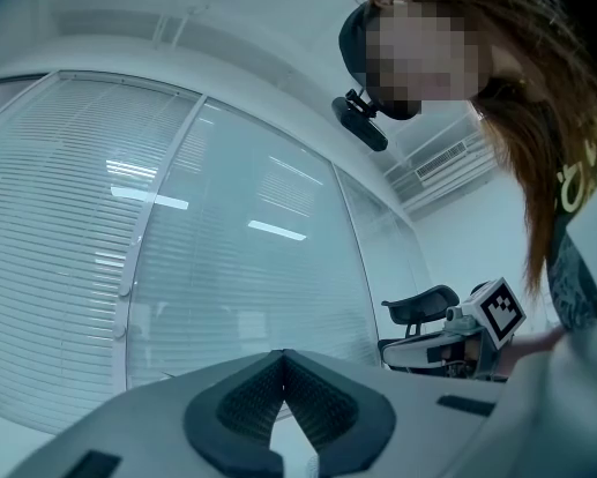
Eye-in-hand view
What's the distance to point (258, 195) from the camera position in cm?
Estimated at 73.8 cm.
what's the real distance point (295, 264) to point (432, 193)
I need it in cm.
It's about 300.9 cm.
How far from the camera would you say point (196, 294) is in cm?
About 40.9 cm.
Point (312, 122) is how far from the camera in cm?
173.8 cm or so.
